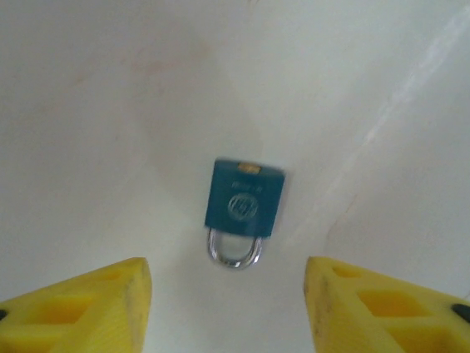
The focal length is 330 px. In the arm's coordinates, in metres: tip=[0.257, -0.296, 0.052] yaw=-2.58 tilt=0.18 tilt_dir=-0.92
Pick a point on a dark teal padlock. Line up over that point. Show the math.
Dark teal padlock: pixel (246, 190)
Going straight down, the gripper lands at: (227, 233)
Error right in the image ≈ 0.007 m
Error up in the image ≈ 0.016 m
Image right, in the arm's axes = (cos(yaw), sin(yaw)) = (cos(-2.58), sin(-2.58)) = (-0.846, -0.533)
Image up, in the arm's axes = (-sin(yaw), cos(yaw)) = (0.533, -0.846)
Move = error right × image right + error up × image up = 0.007 × (-0.846, -0.533) + 0.016 × (0.533, -0.846) = (0.003, -0.017) m
Target = tip + move = (0.257, -0.296) + (0.003, -0.017) = (0.260, -0.313) m
Length of the move = √(0.003² + (-0.017)²) = 0.017 m
Lined up before moving (within 0.02 m)? 0.017 < 0.02, so yes
